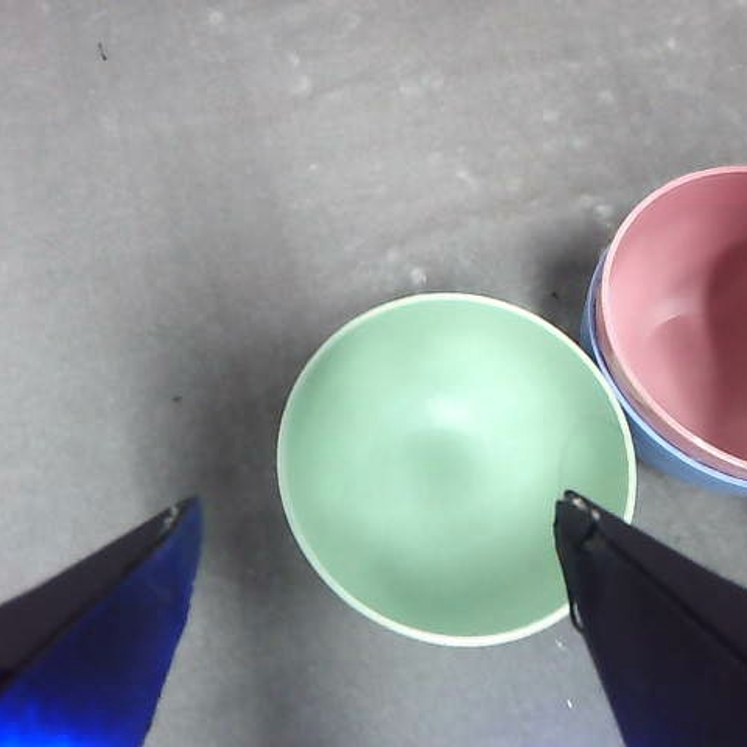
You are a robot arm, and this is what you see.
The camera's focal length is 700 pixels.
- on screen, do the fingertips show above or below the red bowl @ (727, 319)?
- Below
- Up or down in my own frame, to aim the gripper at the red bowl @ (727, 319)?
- Down
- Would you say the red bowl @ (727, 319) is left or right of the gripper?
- Right
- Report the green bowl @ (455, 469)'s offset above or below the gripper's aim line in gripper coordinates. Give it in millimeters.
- 101mm down
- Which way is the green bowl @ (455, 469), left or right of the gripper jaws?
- Right
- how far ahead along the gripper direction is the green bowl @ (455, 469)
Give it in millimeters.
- 207mm
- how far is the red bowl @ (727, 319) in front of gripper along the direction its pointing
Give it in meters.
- 0.264m
